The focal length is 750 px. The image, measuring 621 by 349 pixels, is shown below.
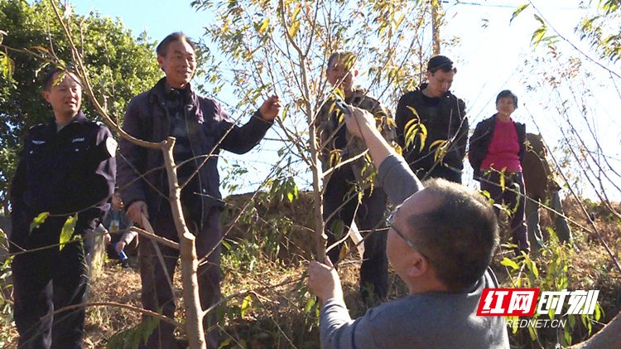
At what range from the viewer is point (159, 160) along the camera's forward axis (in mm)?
3873

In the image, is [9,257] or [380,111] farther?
[380,111]

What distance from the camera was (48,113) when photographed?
10.9 meters

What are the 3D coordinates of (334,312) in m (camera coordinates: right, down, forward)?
(0.07, 0.39, 2.14)

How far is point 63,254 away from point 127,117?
0.82 meters

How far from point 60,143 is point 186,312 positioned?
182 centimetres

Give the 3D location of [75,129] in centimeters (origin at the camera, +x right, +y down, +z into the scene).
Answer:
(-133, -25, 423)

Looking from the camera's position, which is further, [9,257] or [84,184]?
[84,184]

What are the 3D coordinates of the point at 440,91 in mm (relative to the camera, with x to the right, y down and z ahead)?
(924, -591, 5340)

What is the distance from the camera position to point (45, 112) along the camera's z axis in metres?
10.9

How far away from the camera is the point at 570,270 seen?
19.4ft

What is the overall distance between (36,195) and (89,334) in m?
2.14

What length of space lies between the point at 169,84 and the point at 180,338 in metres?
2.30

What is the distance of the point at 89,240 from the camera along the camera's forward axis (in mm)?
4113

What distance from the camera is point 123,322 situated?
6059 millimetres

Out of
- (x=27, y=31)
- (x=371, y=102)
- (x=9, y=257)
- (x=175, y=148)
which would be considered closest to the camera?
(x=9, y=257)

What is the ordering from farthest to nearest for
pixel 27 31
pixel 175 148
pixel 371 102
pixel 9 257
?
pixel 27 31
pixel 371 102
pixel 175 148
pixel 9 257

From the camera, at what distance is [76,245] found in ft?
13.4

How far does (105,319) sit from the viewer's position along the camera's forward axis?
6.07 metres

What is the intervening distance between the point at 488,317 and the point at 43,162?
291 centimetres

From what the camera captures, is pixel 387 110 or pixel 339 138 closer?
pixel 387 110

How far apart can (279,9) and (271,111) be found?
49 cm

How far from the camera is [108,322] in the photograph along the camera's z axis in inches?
237
